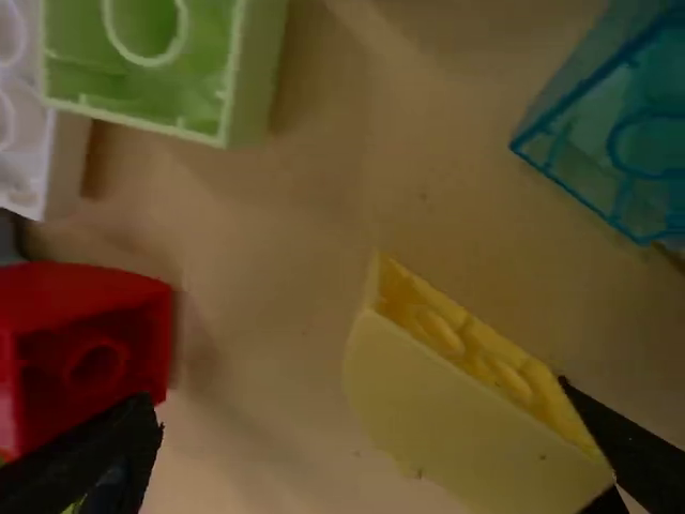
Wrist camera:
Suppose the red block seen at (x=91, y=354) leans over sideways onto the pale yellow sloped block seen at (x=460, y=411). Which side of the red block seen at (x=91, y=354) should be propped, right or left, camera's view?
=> right
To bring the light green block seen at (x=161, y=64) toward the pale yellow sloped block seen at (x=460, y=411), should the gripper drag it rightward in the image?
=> yes
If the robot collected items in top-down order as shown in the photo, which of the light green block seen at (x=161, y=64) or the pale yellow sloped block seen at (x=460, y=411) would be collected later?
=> the pale yellow sloped block
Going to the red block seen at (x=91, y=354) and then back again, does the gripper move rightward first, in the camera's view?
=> no
